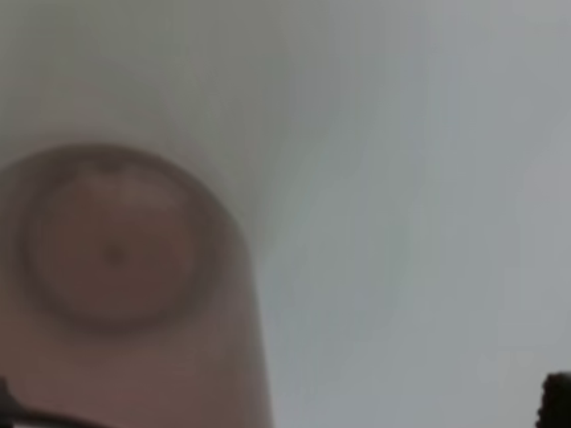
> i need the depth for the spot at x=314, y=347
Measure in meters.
0.205
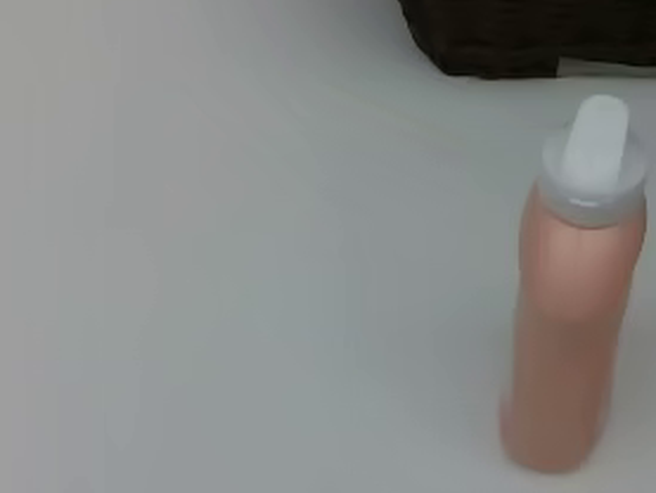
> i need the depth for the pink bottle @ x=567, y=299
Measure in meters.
0.363
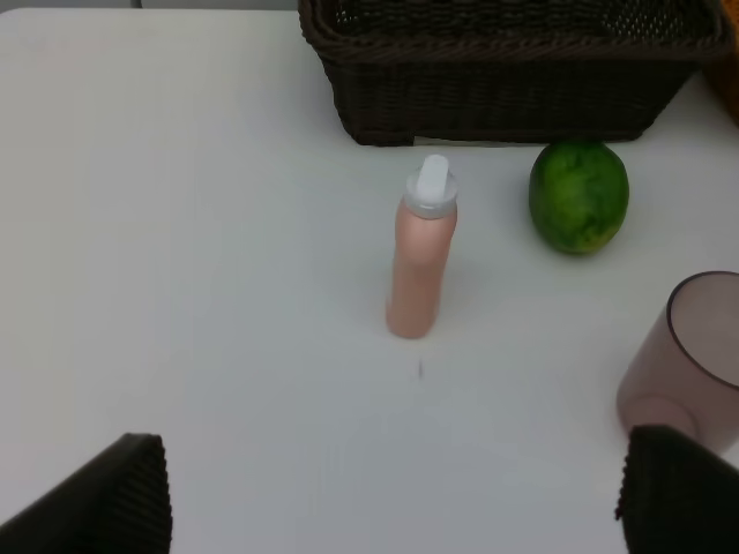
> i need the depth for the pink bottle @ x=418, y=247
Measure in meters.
0.364
